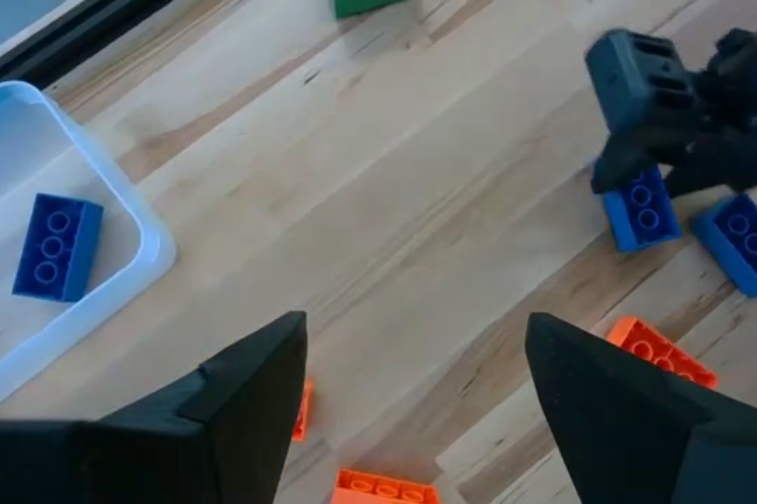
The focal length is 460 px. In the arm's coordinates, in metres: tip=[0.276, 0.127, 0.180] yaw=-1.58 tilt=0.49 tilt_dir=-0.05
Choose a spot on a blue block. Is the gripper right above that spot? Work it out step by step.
Blue block: at (65, 221)
Going straight down, the gripper lands at: (394, 326)
Error right in the image ≈ -0.208 m
Error up in the image ≈ 0.064 m
Image right, in the arm's axes = (cos(yaw), sin(yaw)) = (cos(-1.58), sin(-1.58)) = (-0.009, -1.000)
Image up, in the arm's axes = (-sin(yaw), cos(yaw)) = (1.000, -0.009)
Move = error right * image right + error up * image up = -0.208 * (-0.009, -1.000) + 0.064 * (1.000, -0.009) = (0.066, 0.207) m
Goal = tip + move = (0.276, 0.127) + (0.066, 0.207) = (0.342, 0.334) m
Length of the move = sqrt(0.066^2 + 0.207^2) = 0.217 m
Lined up (within 0.02 m)? 0.217 >= 0.02, so no
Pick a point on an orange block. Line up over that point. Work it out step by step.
Orange block: at (635, 336)
Going straight down, the gripper lands at: (394, 326)
Error right in the image ≈ 0.151 m
Error up in the image ≈ -0.007 m
Image right, in the arm's axes = (cos(yaw), sin(yaw)) = (cos(-1.58), sin(-1.58)) = (-0.009, -1.000)
Image up, in the arm's axes = (-sin(yaw), cos(yaw)) = (1.000, -0.009)
Move = error right * image right + error up * image up = 0.151 * (-0.009, -1.000) + (-0.007) * (1.000, -0.009) = (-0.008, -0.151) m
Goal = tip + move = (0.276, 0.127) + (-0.008, -0.151) = (0.268, -0.024) m
Length of the move = sqrt((-0.008)^2 + (-0.151)^2) = 0.151 m
Lined up before moving (within 0.02 m)? 0.151 >= 0.02, so no
